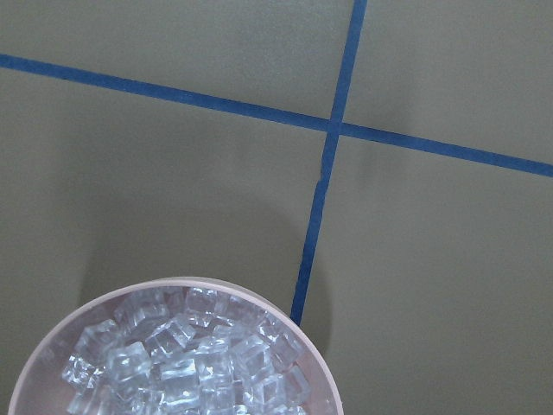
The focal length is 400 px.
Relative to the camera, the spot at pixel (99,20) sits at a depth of 0.311 m.
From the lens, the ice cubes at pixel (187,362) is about 0.264 m away.
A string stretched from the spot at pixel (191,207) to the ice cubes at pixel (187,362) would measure 0.120 m.
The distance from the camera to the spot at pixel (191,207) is 0.326 m.
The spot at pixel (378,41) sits 0.320 m from the camera.
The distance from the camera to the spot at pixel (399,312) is 0.340 m.
